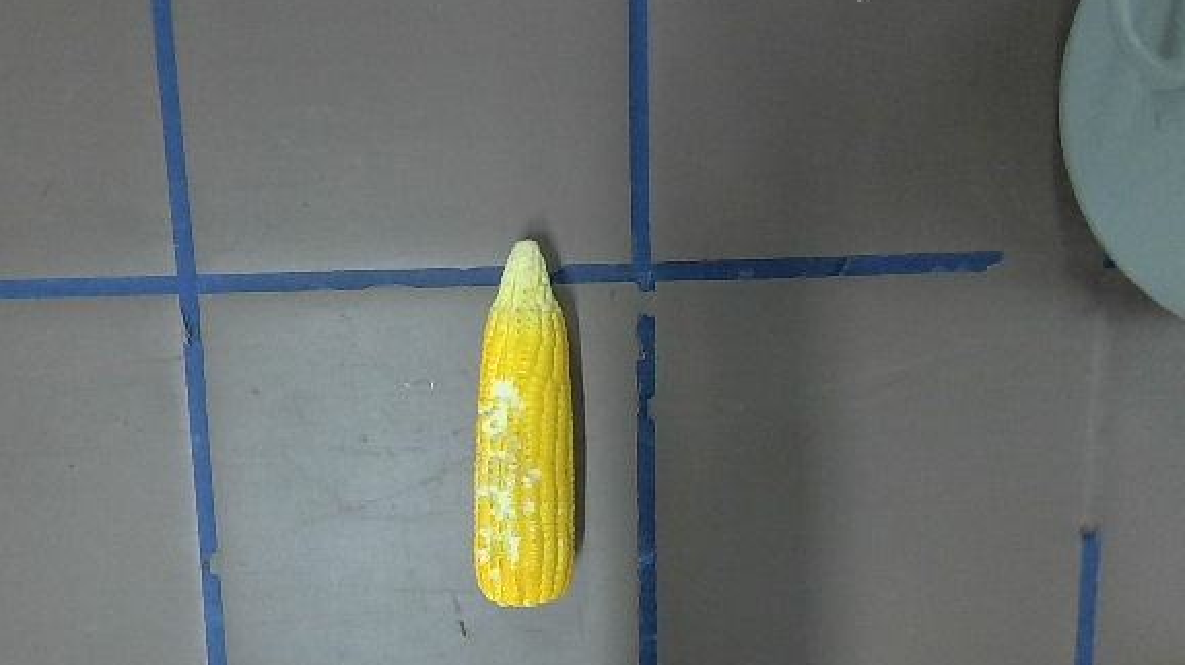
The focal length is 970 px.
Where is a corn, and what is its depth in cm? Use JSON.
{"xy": [522, 435], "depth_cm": 46.4}
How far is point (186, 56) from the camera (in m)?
0.478
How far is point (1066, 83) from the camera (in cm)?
45.8
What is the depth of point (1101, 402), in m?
0.508
